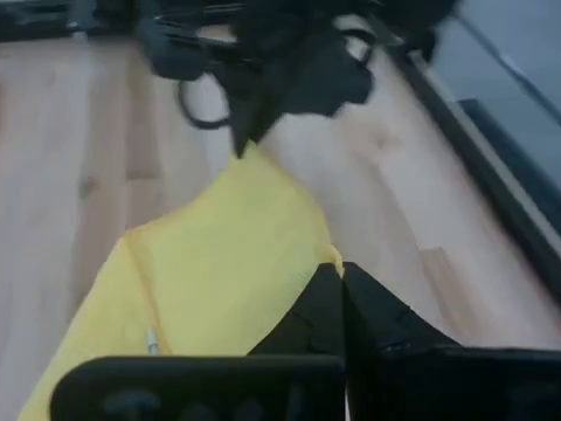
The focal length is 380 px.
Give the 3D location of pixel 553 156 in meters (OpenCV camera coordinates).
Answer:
(1.178, -0.235, 1.582)

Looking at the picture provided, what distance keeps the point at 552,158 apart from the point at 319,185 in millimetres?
1649

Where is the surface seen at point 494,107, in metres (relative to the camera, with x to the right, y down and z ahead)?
(1.033, -0.498, 1.781)

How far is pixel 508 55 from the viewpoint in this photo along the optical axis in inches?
80.84

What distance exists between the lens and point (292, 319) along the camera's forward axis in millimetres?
71

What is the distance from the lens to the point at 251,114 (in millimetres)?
291

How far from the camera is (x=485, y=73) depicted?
1.950 metres

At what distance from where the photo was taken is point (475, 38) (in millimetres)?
2161

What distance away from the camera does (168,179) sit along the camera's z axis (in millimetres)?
393

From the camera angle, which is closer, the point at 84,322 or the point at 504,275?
the point at 84,322

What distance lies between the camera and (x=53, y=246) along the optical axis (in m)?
0.343

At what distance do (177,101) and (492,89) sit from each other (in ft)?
6.231

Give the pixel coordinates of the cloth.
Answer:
(222,269)

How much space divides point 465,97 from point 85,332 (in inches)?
77.44

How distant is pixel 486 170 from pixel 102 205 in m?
0.392

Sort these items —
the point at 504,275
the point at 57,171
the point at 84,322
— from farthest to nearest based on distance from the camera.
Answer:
the point at 57,171 → the point at 504,275 → the point at 84,322

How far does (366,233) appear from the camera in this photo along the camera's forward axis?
0.358 m

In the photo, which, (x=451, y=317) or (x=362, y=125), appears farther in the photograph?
(x=362, y=125)
